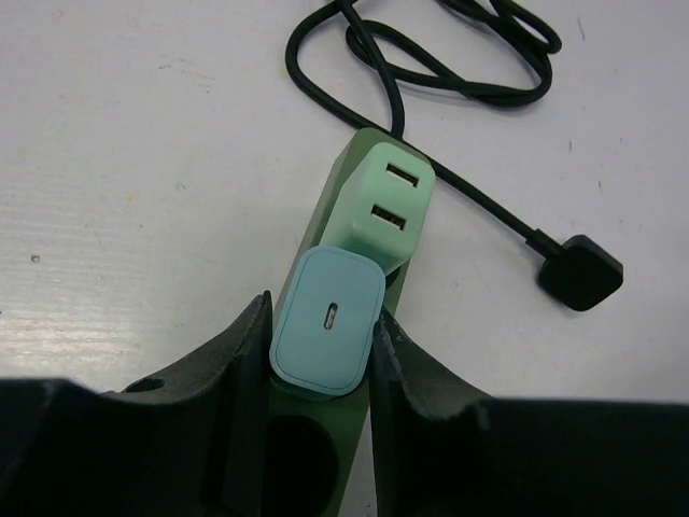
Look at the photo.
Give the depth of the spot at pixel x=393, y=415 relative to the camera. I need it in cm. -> 7.2 cm
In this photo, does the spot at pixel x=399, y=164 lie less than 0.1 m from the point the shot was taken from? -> No
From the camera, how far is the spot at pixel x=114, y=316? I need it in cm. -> 15.8 cm
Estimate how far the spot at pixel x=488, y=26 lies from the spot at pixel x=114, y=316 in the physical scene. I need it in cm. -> 28.2 cm
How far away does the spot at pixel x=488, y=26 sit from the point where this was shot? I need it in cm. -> 27.9 cm
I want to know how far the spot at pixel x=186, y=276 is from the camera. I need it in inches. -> 6.7 in
